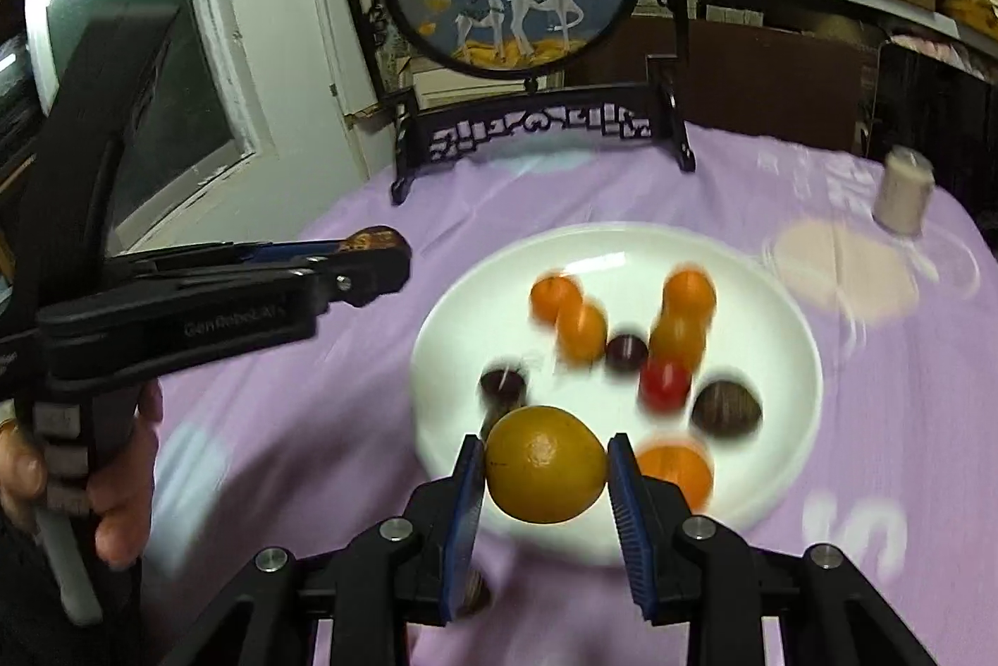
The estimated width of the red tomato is 2.9 centimeters.
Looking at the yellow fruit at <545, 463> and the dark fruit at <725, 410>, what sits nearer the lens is the yellow fruit.
